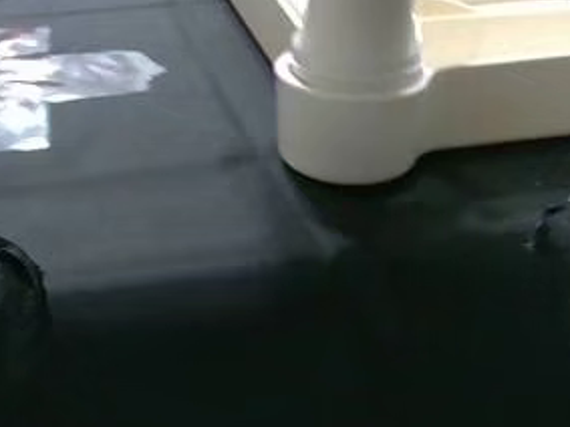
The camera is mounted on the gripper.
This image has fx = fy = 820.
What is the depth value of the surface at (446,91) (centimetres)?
It's about 33.3 cm away.
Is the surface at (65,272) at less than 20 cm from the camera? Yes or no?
No
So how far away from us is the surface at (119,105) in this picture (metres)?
0.390 m, roughly.
